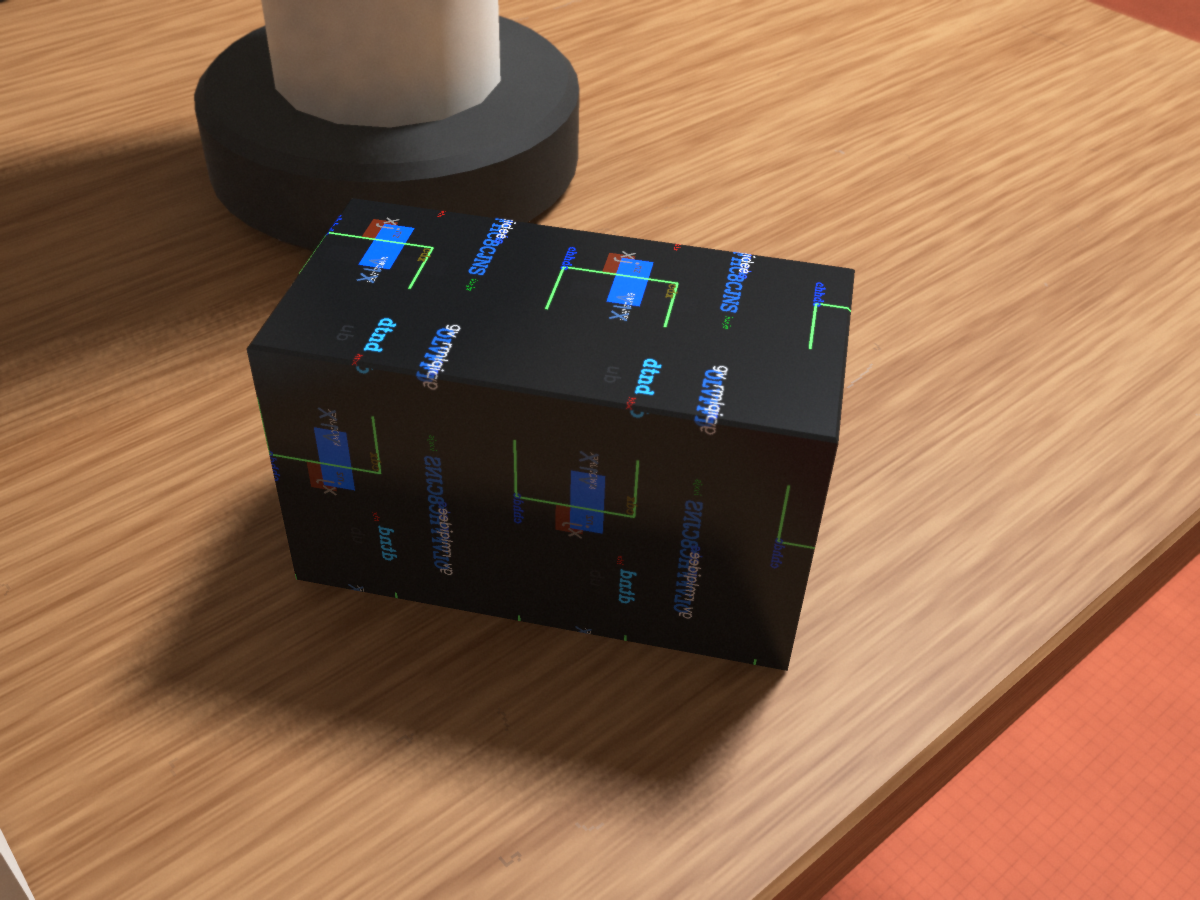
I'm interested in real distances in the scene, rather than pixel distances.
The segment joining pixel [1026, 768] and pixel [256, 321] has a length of 80.7 centimeters.
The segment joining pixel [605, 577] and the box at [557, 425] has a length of 4.5 centimeters.
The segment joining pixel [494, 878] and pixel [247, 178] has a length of 24.5 centimeters.
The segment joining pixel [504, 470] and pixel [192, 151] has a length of 25.9 centimeters.
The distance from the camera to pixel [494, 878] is 23.8 centimeters.
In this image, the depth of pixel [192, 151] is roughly 44.3 centimeters.
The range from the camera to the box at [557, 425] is 24.0 centimeters.
